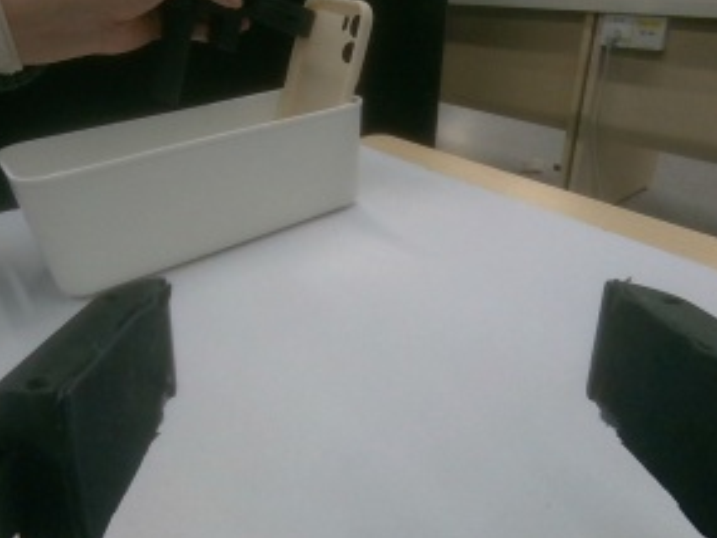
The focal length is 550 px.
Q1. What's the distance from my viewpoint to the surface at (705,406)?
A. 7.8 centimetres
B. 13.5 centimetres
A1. A

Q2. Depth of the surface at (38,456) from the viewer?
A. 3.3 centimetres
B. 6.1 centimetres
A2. B

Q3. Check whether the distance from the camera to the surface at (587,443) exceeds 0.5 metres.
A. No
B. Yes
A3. A

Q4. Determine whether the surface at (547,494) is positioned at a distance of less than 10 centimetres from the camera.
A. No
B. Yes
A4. A

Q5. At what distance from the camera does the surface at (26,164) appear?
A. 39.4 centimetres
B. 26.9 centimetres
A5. A

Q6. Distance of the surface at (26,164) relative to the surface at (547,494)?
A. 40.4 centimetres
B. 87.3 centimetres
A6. A

